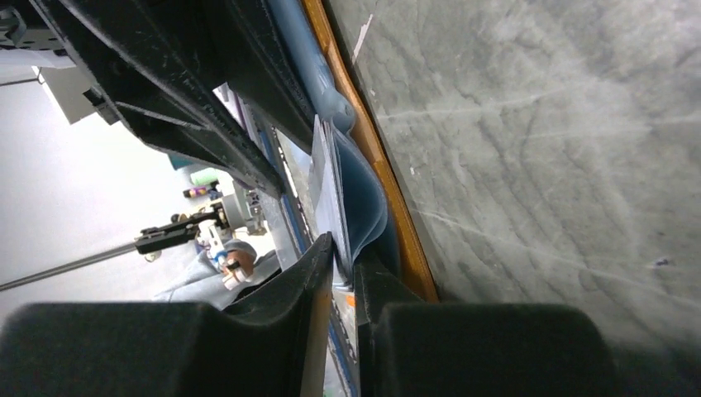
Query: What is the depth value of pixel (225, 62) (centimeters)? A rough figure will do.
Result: 16 cm from the camera.
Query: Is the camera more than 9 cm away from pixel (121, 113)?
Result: Yes.
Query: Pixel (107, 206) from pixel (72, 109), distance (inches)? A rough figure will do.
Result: I'd say 83 in.
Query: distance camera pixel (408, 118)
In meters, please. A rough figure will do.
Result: 0.10 m or so.
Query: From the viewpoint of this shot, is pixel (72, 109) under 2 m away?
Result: Yes.
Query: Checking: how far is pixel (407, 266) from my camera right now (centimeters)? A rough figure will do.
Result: Close to 12 cm.
